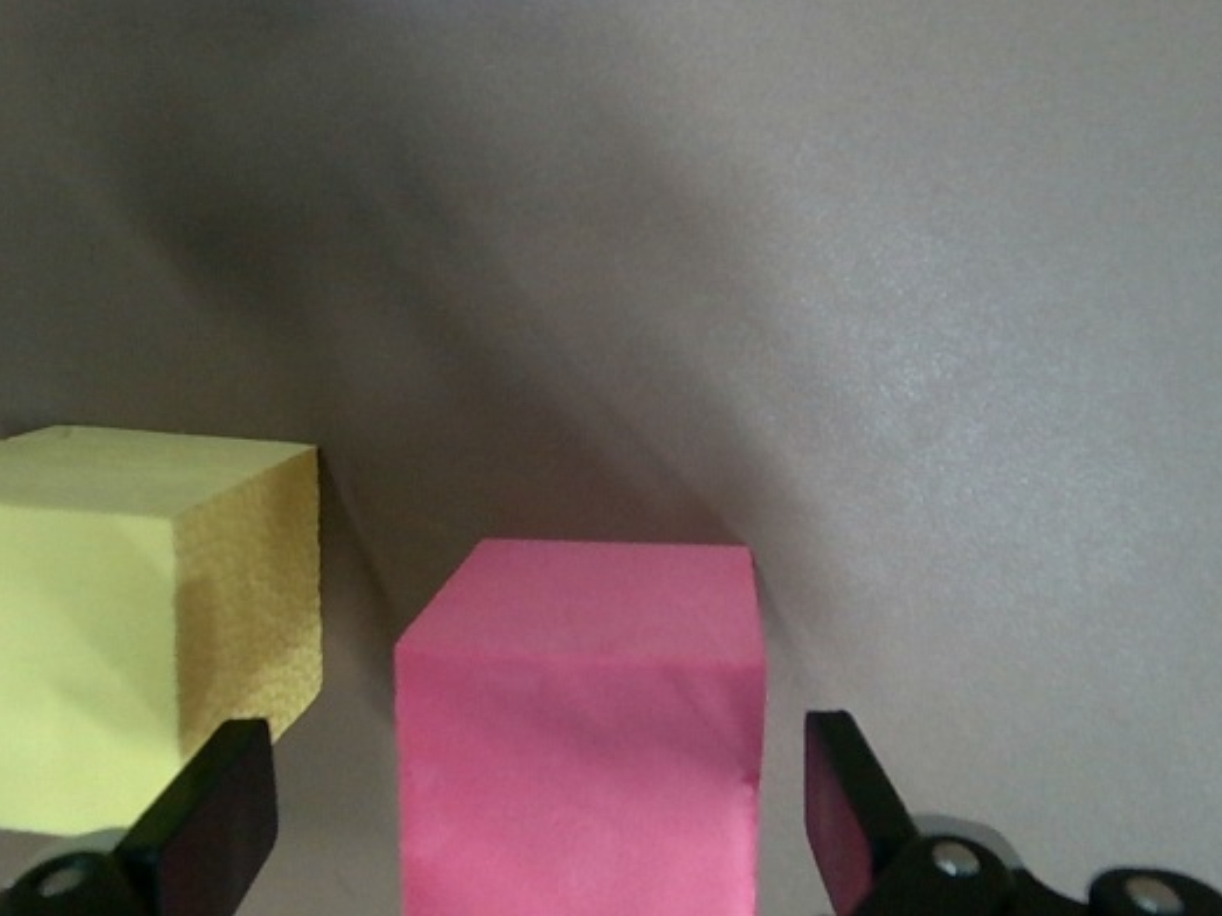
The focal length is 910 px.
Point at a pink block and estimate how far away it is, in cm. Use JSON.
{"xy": [582, 683], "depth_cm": 14.1}
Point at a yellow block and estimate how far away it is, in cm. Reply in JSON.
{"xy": [73, 597], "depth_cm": 14.5}
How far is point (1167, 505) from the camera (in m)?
0.18
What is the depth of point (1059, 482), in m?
0.19
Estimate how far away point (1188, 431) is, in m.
0.18
